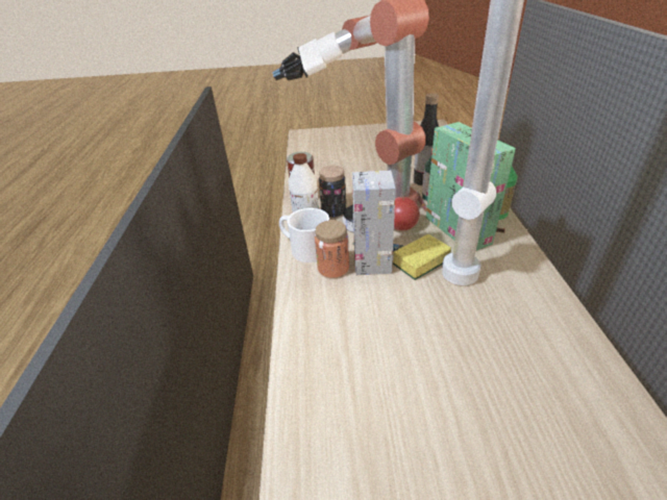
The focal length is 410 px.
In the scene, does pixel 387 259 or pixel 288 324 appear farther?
pixel 387 259

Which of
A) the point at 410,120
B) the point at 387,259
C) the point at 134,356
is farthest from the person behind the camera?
the point at 410,120

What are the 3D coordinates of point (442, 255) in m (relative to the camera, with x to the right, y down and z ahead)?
(0.220, 0.012, 0.832)

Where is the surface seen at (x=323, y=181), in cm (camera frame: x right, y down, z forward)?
(-2.3, -15.8, 95.6)

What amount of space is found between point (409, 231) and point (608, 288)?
514 mm

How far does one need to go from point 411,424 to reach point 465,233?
34.2cm

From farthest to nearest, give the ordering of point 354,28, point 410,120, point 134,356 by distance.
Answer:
point 354,28 → point 410,120 → point 134,356

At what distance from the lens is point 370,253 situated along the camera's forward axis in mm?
803

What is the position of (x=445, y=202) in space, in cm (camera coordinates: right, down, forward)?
(24.4, -10.3, 89.9)

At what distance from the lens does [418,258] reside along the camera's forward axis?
81.7cm

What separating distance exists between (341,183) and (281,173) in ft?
5.92

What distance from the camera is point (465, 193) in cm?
68.9

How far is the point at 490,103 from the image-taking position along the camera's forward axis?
598 mm

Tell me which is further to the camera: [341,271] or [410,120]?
[410,120]

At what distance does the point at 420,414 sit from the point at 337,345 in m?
0.18

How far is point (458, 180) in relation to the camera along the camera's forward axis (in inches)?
33.01

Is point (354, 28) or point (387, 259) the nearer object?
point (387, 259)

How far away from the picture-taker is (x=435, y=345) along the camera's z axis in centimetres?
68.9

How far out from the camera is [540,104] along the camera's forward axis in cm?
124.5

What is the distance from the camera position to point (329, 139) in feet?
4.57

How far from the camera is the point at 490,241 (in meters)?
0.88

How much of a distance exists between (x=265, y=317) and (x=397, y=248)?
95.0cm

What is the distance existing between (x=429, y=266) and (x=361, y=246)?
0.15 metres
